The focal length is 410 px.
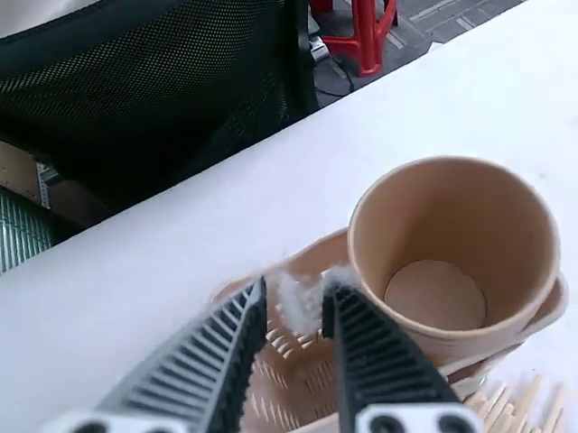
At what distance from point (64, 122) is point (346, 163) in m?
0.31

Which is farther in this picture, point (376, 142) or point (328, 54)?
point (328, 54)

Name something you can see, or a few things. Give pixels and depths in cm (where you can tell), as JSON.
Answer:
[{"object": "black mesh chair", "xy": [153, 81]}, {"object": "red stool", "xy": [362, 32], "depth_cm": 132.9}, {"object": "cups", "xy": [452, 262], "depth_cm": 23.4}]

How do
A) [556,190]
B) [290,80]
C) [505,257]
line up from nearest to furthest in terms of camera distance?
1. [505,257]
2. [556,190]
3. [290,80]

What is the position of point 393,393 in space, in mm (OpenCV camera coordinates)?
(21, 36, 84)

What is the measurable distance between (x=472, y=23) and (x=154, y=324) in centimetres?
158.0

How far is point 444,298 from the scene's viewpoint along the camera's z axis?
0.23 m

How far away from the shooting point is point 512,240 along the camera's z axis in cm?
18.2

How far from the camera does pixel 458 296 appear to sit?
225 millimetres

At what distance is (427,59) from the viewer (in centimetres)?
45.7

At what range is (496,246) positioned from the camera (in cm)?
19.6

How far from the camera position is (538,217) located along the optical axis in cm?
16.2

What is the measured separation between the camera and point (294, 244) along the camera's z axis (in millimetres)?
380

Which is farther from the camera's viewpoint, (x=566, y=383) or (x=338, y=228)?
(x=338, y=228)

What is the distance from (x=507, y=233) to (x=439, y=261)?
0.06m

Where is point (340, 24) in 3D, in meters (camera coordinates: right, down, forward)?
(0.190, -0.715, 1.517)

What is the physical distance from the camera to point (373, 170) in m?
0.40

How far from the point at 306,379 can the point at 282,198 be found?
0.18 meters
